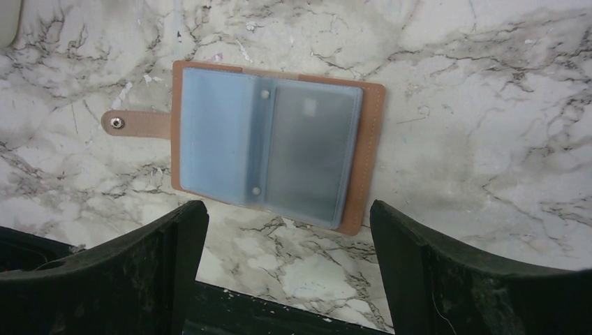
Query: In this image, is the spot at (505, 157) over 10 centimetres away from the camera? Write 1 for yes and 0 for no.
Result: 1
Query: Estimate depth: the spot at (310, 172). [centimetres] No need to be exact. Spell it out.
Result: twenty-one centimetres
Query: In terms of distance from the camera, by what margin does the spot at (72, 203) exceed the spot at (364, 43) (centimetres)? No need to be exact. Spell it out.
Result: twelve centimetres
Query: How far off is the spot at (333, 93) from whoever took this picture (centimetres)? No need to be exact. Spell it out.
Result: nineteen centimetres
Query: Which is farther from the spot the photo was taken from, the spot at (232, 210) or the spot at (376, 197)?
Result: the spot at (232, 210)
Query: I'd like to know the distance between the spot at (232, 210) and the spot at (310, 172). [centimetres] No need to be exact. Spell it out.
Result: eight centimetres
